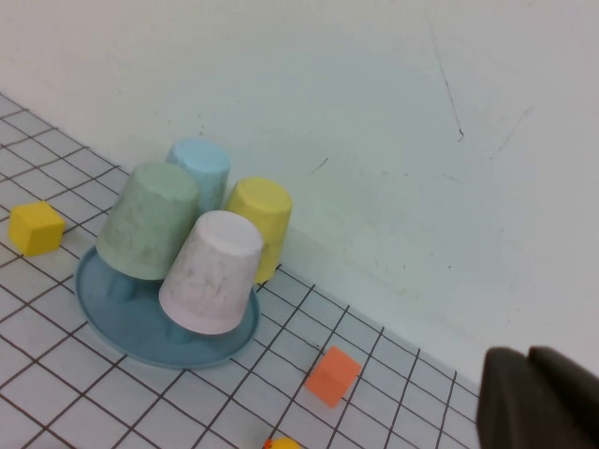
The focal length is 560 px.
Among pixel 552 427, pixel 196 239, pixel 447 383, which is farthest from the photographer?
pixel 447 383

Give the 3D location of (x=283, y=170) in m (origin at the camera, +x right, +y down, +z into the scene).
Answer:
(-0.009, -0.059, 0.547)

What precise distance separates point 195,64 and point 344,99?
0.484 feet

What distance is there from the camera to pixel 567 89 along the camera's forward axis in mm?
427

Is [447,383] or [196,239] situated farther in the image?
[447,383]

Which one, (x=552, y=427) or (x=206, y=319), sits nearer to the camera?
(x=552, y=427)

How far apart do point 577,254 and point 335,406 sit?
0.24 meters

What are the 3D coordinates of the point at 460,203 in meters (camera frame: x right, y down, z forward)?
(0.148, -0.024, 0.496)

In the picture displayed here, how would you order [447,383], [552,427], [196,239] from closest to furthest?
1. [552,427]
2. [196,239]
3. [447,383]

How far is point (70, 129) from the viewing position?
619mm

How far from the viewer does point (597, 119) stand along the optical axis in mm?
428

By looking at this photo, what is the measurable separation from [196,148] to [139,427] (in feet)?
0.71

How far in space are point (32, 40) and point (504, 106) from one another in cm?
46.4

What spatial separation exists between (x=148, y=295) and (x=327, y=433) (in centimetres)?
18.9

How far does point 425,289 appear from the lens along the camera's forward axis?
549 mm

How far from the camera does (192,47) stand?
524mm

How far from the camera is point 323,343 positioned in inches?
20.90

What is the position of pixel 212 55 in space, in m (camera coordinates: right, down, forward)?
(-0.072, -0.161, 0.520)

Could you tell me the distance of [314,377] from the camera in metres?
0.47

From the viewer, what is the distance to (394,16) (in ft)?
1.47

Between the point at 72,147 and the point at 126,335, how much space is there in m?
0.25

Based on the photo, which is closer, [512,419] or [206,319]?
[512,419]

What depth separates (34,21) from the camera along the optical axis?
22.56 inches
